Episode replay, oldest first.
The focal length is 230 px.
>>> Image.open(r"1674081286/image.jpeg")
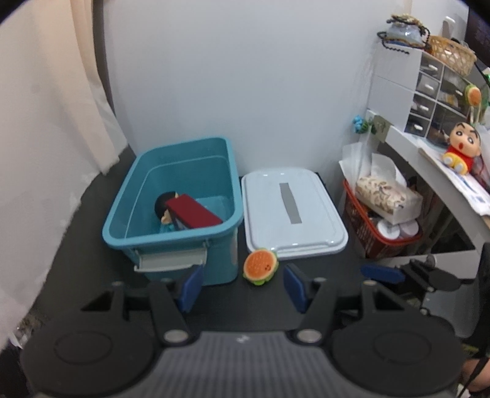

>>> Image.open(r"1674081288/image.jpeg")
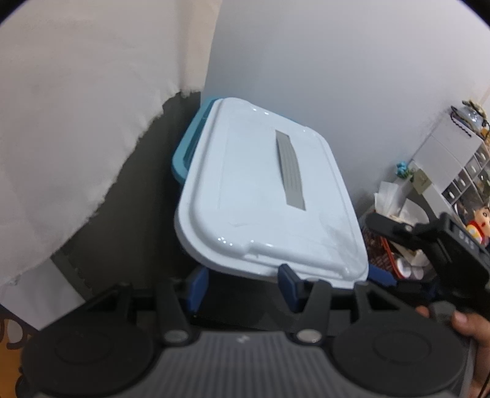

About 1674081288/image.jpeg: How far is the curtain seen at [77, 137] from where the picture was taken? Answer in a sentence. The curtain seen at [77, 137] lies at roughly 6.6 centimetres from the camera.
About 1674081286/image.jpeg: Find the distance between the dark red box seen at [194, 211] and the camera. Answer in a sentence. Seen from the camera, the dark red box seen at [194, 211] lies at a depth of 34.7 centimetres.
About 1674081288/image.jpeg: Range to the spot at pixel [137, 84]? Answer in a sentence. Along the camera's viewing axis, the spot at pixel [137, 84] is 11.3 centimetres out.
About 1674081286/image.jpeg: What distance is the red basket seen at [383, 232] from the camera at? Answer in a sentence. The camera sees the red basket seen at [383, 232] at a depth of 37.5 centimetres.
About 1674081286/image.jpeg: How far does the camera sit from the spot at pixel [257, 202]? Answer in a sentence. The spot at pixel [257, 202] is at a depth of 49.7 centimetres.
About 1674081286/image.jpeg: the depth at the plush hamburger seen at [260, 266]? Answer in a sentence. In camera coordinates, the plush hamburger seen at [260, 266] has a depth of 36.5 centimetres.
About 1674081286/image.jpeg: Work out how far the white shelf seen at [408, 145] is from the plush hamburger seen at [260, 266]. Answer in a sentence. Between the white shelf seen at [408, 145] and the plush hamburger seen at [260, 266], the distance is 35.7 centimetres.
